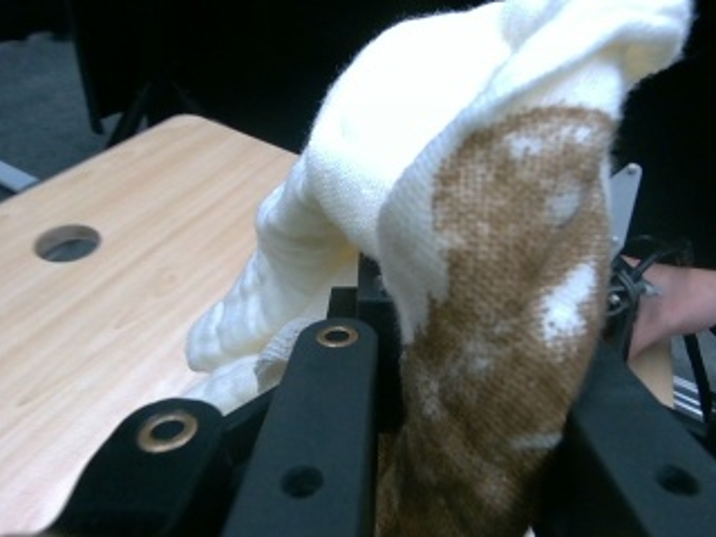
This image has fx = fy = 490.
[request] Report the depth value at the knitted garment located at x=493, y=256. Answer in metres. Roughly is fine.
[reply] 0.06m
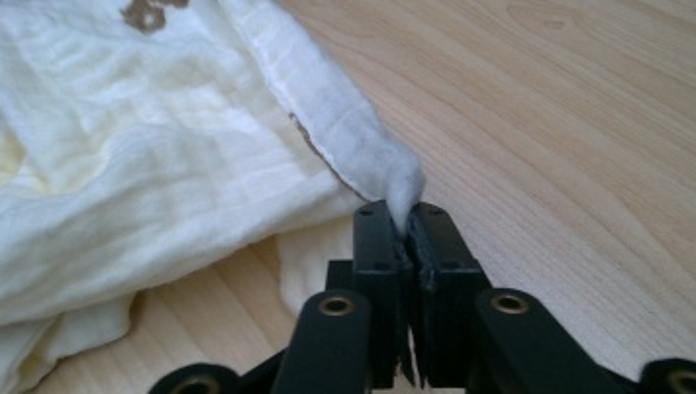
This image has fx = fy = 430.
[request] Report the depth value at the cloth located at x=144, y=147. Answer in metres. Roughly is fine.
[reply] 0.12m
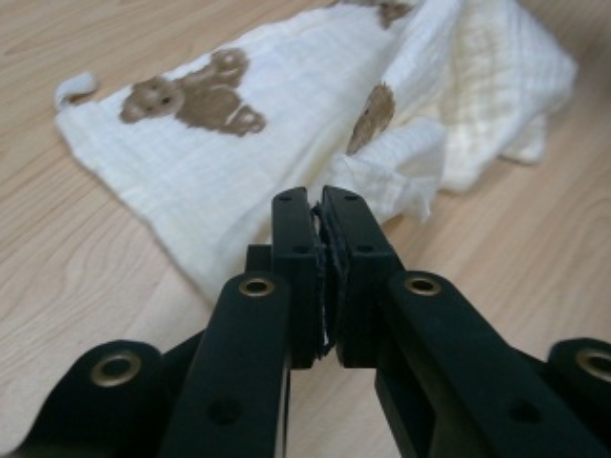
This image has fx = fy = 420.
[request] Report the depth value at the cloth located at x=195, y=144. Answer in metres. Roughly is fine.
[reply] 0.21m
